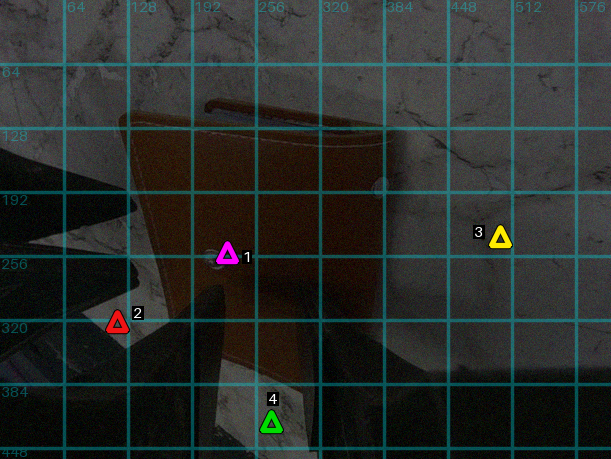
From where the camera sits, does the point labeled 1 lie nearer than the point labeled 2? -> Yes.
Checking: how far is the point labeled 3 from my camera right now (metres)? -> I'd say 0.122 m.
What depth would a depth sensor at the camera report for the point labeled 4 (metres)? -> 0.216 m.
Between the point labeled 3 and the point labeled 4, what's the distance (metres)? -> 0.150 m or so.
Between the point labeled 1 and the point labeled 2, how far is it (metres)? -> roughly 0.165 m
